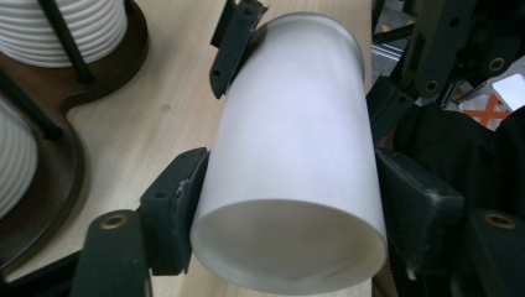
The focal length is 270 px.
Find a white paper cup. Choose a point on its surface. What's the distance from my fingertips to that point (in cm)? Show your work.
Where the fingertips would meet: at (285, 166), depth ≈ 11.4 cm
White paper cup: at (289, 238), depth ≈ 6.8 cm
Forward = object depth − fingertip depth = 6.8 − 11.4 = -4.6 cm
Right of the fingertips ≈ -0.3 cm
Down from the fingertips ≈ 1.5 cm
Straight-line distance = √(forward² + right² + down²) = √((-4.6)² + (-0.3)² + 1.5²) = 4.8 cm
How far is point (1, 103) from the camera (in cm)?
11.9
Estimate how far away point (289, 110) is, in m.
0.072
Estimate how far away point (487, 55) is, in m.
0.096
